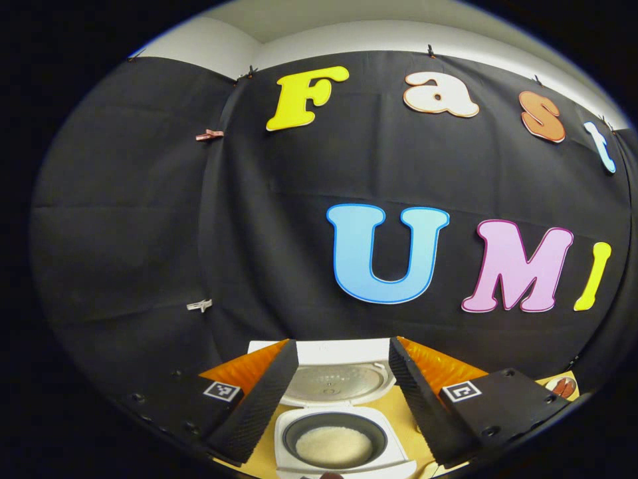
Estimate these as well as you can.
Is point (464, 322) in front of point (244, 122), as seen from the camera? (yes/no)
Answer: yes
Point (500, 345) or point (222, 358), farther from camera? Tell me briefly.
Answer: Point (222, 358) is the farther one.
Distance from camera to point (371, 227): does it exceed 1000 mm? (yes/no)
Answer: no
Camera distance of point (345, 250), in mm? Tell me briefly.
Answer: Estimated at 589 mm.
